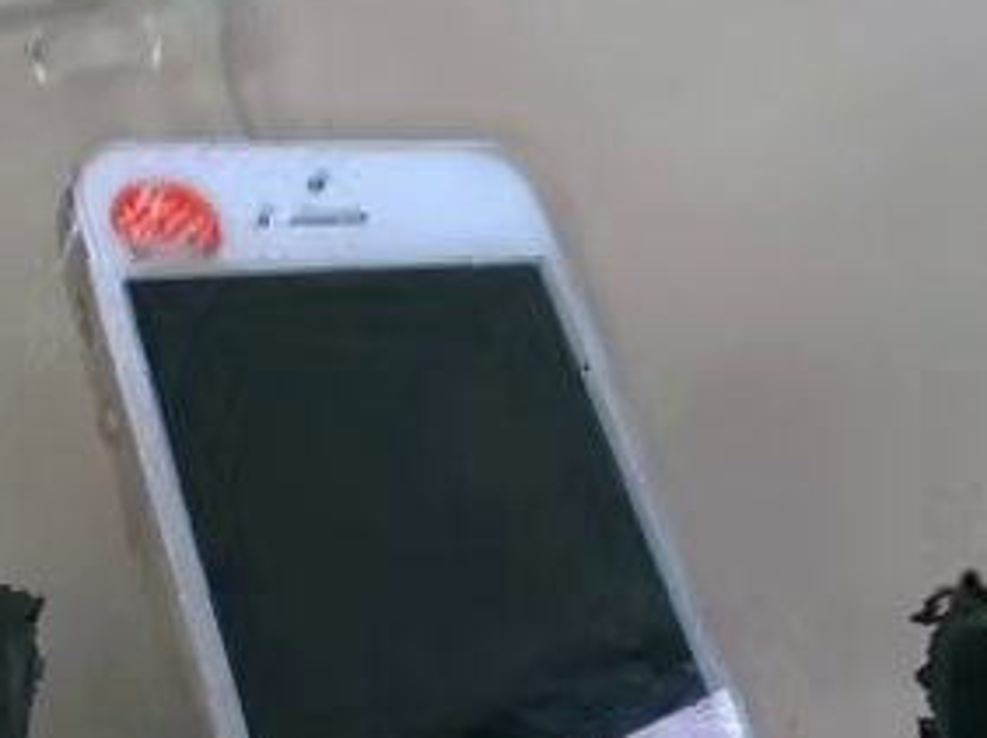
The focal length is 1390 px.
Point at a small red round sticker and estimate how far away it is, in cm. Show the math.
Location: (162, 215)
Edge pixels: (113, 218), (218, 218)
Apparent size = 218 - 113 = 105 px
Real size: about 1.0 cm
Distance from the camera = focal length * real size / apparent size = 1390 * 1.0 / 105 = 13.2 cm
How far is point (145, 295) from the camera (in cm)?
13.2
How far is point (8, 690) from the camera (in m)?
0.094
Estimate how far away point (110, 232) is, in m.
0.133
